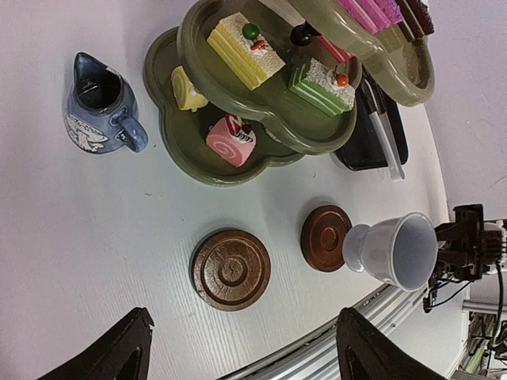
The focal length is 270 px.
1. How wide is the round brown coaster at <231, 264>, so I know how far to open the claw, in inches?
4.2
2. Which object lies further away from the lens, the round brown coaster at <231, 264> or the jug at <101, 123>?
round brown coaster
